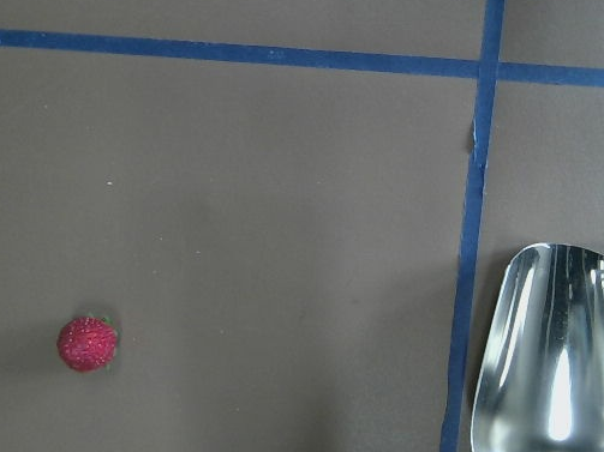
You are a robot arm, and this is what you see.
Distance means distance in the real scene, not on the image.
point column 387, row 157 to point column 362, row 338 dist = 11 centimetres
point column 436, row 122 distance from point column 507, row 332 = 12 centimetres
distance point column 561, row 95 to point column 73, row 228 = 29 centimetres
